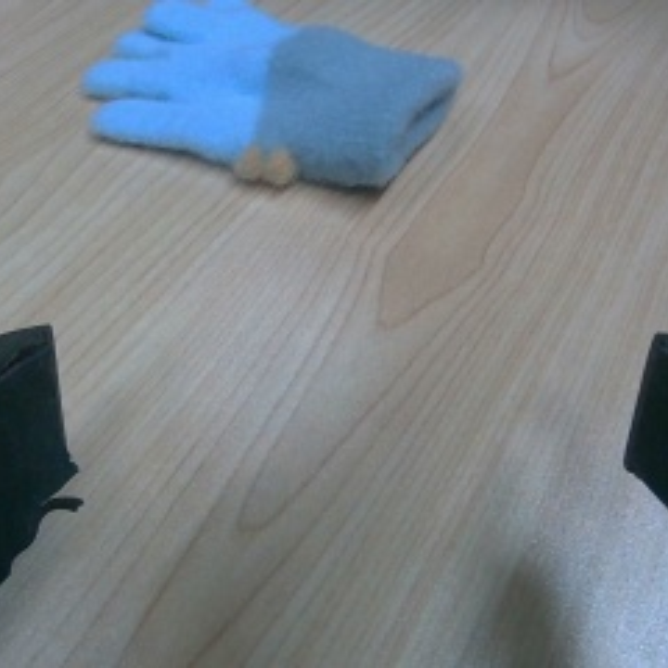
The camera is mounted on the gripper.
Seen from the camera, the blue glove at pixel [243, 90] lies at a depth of one hundred ninety-five millimetres.
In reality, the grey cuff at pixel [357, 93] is fifty-two millimetres wide.
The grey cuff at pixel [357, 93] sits one hundred seventy-nine millimetres from the camera.
